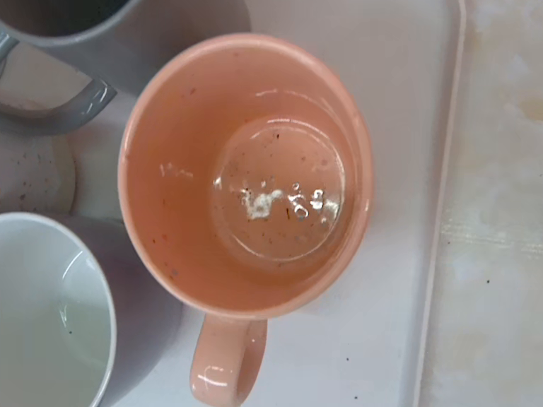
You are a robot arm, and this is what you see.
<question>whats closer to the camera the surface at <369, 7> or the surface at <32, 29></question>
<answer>Between the surface at <32, 29> and the surface at <369, 7>, the nearer to the camera turns out to be the surface at <32, 29>.</answer>
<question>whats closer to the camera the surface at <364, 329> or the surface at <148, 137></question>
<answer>Between the surface at <148, 137> and the surface at <364, 329>, the nearer to the camera turns out to be the surface at <148, 137>.</answer>
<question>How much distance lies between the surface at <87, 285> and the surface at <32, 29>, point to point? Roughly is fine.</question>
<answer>The actual distance between the surface at <87, 285> and the surface at <32, 29> is close to 0.14 metres.</answer>
